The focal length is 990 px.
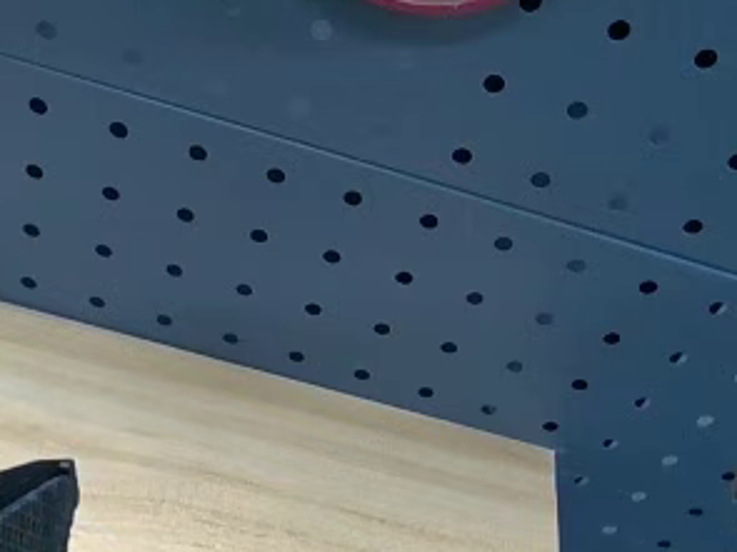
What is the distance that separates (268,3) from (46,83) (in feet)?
0.254

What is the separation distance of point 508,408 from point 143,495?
0.146m

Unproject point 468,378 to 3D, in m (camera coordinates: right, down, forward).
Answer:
(0.037, 0.038, 0.367)

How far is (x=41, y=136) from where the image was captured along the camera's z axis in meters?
0.317

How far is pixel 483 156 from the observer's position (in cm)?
30.3

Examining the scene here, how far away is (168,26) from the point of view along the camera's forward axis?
0.933 feet

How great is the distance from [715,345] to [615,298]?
0.132 ft

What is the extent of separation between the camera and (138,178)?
1.067 ft

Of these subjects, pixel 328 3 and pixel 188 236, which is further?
pixel 188 236

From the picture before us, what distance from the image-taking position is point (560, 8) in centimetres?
26.7

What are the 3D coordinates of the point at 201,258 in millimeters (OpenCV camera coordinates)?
(-58, -6, 345)

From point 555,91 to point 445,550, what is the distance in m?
0.144

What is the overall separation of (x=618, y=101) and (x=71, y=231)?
0.604ft

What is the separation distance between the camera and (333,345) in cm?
36.2

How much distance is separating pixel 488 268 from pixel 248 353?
94 millimetres

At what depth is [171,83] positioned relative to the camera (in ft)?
0.977

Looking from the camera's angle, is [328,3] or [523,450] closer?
[328,3]

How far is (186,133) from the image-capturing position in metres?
0.310

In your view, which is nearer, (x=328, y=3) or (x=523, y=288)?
(x=328, y=3)

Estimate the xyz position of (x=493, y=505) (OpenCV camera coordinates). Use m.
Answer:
(0.042, 0.078, 0.331)

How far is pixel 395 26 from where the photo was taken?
0.274 metres
